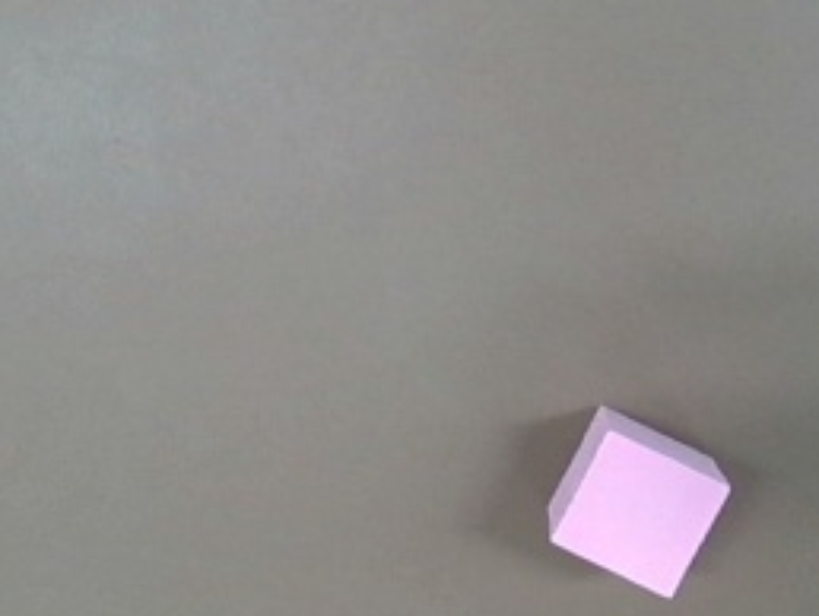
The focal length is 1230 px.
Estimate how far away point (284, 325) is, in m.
0.627
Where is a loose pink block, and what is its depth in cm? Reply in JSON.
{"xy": [636, 506], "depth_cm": 56.8}
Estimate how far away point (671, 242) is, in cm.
61.5
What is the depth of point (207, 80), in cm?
61.6
